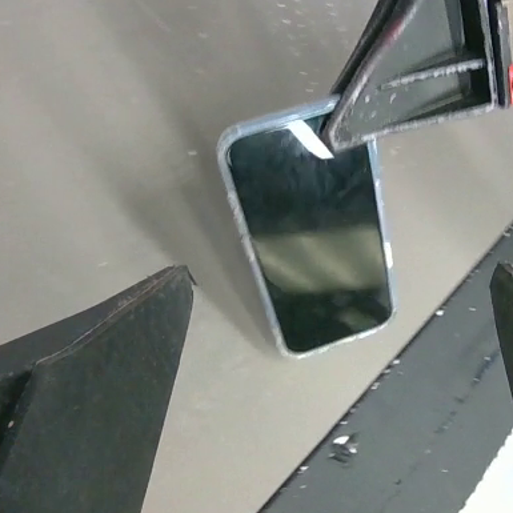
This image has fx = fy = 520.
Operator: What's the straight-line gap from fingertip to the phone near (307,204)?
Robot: Approx. 11.8 centimeters.
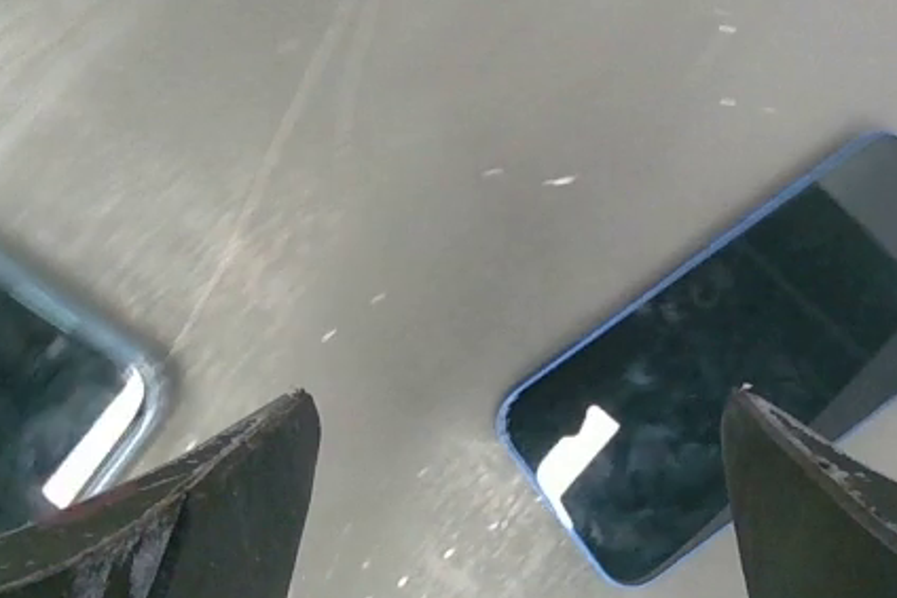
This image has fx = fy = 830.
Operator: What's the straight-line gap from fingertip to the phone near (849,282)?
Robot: Approx. 13.7 centimeters.
